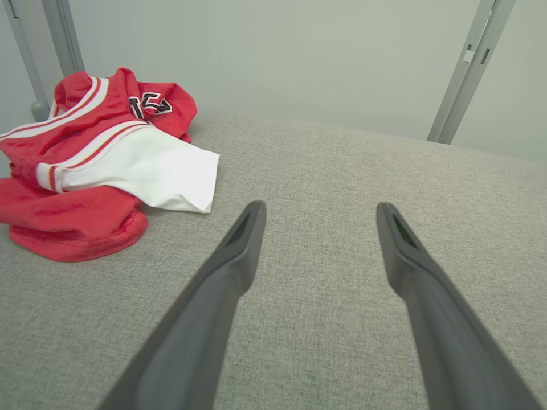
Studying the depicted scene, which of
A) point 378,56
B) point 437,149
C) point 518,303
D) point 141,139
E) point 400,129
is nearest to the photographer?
point 518,303

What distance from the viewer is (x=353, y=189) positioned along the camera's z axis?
0.287m

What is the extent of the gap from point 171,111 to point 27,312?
255mm

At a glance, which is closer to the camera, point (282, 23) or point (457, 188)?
point (457, 188)

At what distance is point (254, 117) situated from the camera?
1.448 ft

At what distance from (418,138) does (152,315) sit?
29.98 inches

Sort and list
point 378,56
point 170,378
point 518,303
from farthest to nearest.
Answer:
point 378,56, point 518,303, point 170,378

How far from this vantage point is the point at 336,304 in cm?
19.0

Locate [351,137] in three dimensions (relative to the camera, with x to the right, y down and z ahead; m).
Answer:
(0.119, -0.103, 0.404)

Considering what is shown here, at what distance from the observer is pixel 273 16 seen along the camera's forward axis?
62.7 centimetres

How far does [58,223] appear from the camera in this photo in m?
0.211

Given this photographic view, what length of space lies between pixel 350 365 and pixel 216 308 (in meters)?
0.132

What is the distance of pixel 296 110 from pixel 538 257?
0.634 m

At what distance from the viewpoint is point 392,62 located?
0.625 m

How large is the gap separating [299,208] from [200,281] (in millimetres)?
192

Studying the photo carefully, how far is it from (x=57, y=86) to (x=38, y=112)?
48.0 cm

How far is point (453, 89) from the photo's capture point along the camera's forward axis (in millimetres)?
632

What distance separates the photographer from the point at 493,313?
18.3 centimetres

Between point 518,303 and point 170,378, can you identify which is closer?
point 170,378

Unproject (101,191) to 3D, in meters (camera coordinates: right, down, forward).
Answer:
(-0.132, -0.011, 0.229)

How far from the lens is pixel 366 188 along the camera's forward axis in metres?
0.290

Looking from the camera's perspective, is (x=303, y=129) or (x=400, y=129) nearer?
(x=303, y=129)

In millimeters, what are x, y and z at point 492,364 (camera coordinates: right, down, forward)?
(42, 31, 48)
